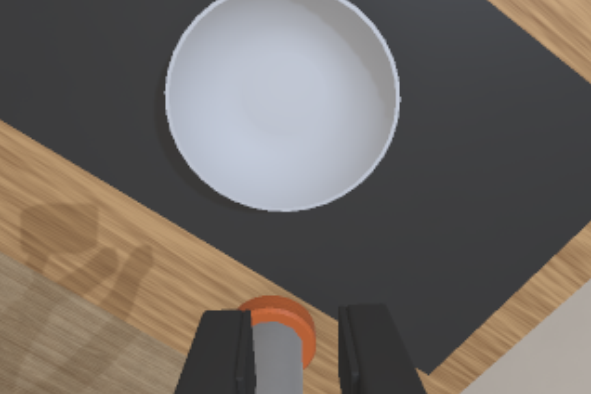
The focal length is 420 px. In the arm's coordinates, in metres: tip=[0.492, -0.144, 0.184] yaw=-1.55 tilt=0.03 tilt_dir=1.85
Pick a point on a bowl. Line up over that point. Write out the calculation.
Bowl: at (283, 95)
Spot straight below the gripper: (295, 92)
Error right in the image ≈ -0.010 m
Error up in the image ≈ -0.003 m
Image right, in the arm's axes = (cos(yaw), sin(yaw)) = (cos(-1.55), sin(-1.55)) = (0.021, -1.000)
Image up, in the arm's axes = (-sin(yaw), cos(yaw)) = (1.000, 0.021)
Move = error right × image right + error up × image up = -0.010 × (0.021, -1.000) + (-0.003) × (1.000, 0.021) = (-0.003, 0.010) m
Goal = tip + move = (0.492, -0.144) + (-0.003, 0.010) = (0.489, -0.134) m
Length of the move = √((-0.003)² + 0.010²) = 0.010 m
Lined up before the move (within 0.02 m)? 0.010 < 0.02, so yes
